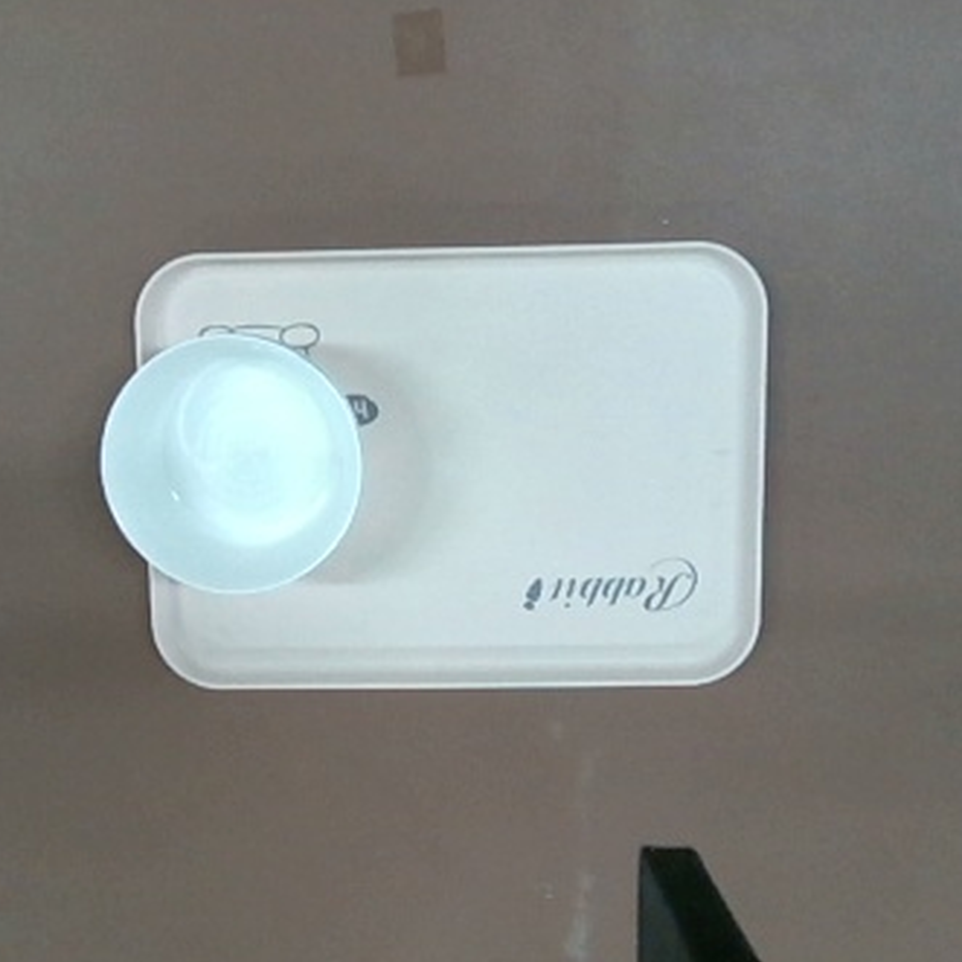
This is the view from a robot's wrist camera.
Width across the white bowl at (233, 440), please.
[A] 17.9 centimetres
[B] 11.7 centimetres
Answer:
B
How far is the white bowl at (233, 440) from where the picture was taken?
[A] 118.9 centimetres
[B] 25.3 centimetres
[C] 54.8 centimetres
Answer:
C
